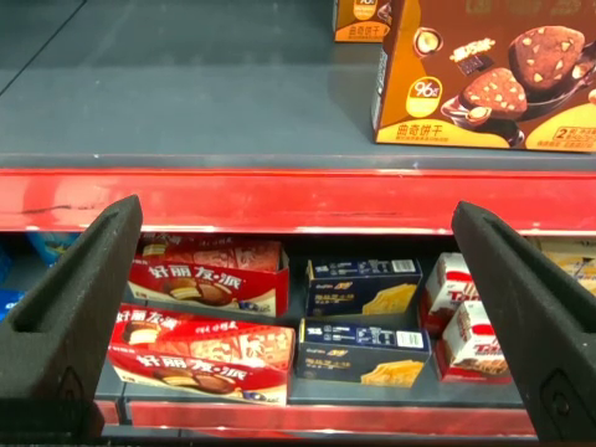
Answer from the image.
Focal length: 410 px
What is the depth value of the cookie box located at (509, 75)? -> Around 9.0 in.
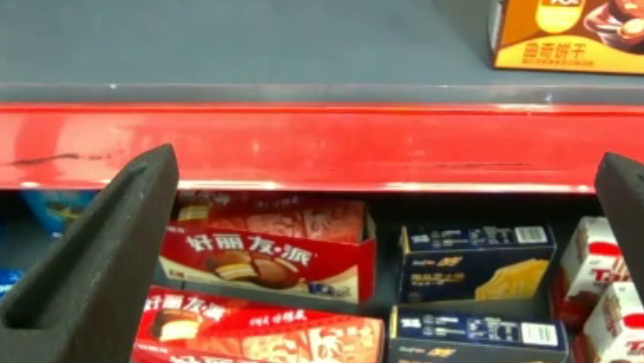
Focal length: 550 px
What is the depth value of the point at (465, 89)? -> Around 9.5 in.
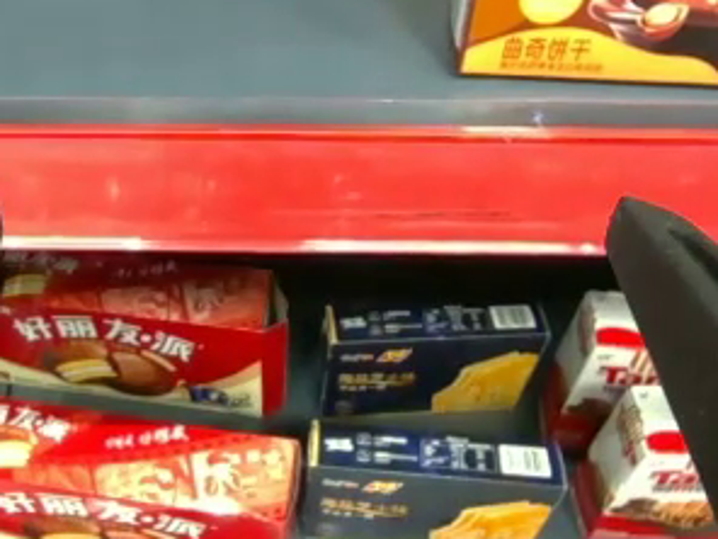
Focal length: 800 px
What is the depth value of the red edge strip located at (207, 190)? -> Around 9.9 in.
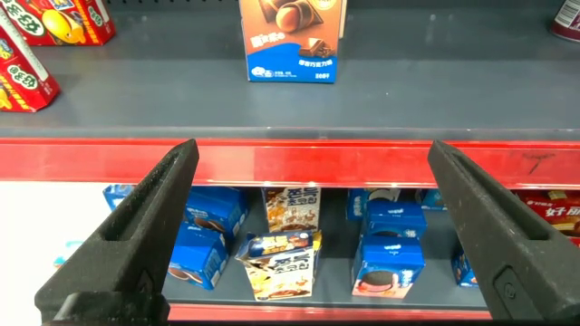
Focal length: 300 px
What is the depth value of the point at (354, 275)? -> Around 19.9 in.
